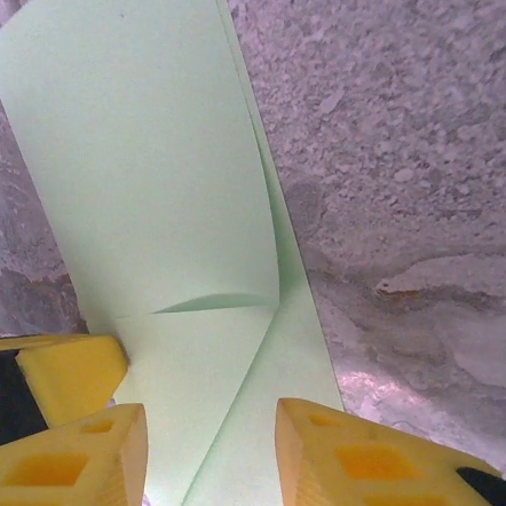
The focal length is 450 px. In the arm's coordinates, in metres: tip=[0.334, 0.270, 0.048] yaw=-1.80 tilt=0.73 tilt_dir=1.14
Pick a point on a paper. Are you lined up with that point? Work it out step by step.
Paper: pixel (120, 78)
Spot straight below the gripper: (290, 361)
Gap right in the picture ≈ -0.055 m
Gap up in the picture ≈ 0.071 m
Picture right, in the arm's axes = (cos(yaw), sin(yaw)) = (cos(-1.80), sin(-1.80)) = (-0.227, -0.974)
Picture up, in the arm's axes = (-sin(yaw), cos(yaw)) = (0.974, -0.227)
Move = gap right * picture right + gap up * picture up = -0.055 * (-0.227, -0.974) + 0.071 * (0.974, -0.227) = (0.082, 0.037) m
Goal = tip + move = (0.334, 0.270) + (0.082, 0.037) = (0.416, 0.307) m
Distance to move = sqrt(0.082^2 + 0.037^2) = 0.090 m
Lined up (within 0.02 m)? 0.090 >= 0.02, so no
